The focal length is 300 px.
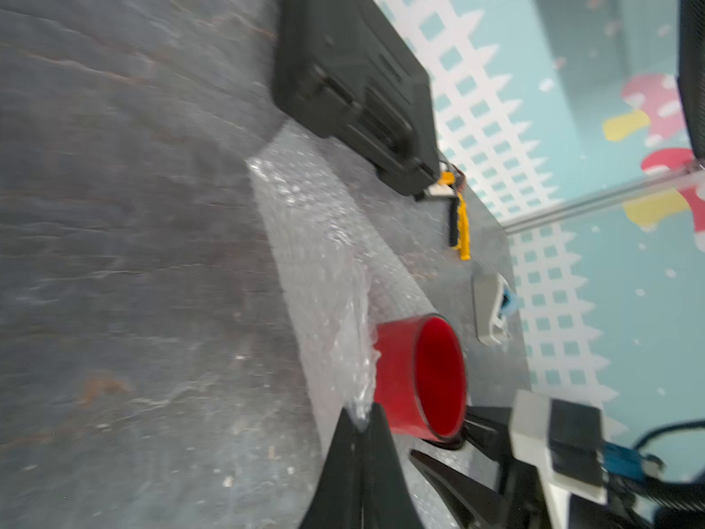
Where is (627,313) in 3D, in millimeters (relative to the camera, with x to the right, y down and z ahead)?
(621, 103, 659)

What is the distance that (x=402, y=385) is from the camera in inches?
7.97

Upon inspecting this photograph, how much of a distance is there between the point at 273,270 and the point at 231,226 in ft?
0.15

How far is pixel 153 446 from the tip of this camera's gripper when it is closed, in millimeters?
132

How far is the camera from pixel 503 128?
58.9 centimetres

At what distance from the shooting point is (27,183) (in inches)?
5.73

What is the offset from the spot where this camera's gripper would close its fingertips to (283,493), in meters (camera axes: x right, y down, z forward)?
(-0.049, 0.098, 0.110)

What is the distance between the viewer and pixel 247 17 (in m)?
0.28

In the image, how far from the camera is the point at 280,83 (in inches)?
10.61

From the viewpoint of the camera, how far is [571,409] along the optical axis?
0.579 ft

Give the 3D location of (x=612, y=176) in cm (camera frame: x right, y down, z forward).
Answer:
(61.3, -19.5, 68.3)

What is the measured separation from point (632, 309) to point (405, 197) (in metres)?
0.62

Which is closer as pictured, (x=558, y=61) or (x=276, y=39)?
(x=276, y=39)

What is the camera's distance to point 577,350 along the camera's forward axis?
2.287 ft

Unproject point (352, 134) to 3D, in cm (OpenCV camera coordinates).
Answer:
(0.0, -12.8, 30.9)

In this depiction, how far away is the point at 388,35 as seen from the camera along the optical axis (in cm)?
35.6

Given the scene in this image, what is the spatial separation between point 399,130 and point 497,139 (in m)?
0.37

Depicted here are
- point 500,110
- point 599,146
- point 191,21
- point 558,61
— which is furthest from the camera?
point 599,146

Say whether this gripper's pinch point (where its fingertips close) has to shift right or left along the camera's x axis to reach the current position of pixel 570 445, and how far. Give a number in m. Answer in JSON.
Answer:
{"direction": "right", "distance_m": 0.118}

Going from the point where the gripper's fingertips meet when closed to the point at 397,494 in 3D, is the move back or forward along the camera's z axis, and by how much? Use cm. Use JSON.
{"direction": "back", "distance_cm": 3.5}

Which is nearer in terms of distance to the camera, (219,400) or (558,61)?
(219,400)

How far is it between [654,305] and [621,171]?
288 millimetres

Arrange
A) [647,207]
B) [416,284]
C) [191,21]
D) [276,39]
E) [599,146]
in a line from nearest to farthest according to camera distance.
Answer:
1. [191,21]
2. [276,39]
3. [416,284]
4. [599,146]
5. [647,207]

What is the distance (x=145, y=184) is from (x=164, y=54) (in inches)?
3.84

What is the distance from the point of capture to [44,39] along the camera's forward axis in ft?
0.53

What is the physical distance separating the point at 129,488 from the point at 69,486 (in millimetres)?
24

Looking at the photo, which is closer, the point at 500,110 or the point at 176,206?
the point at 176,206
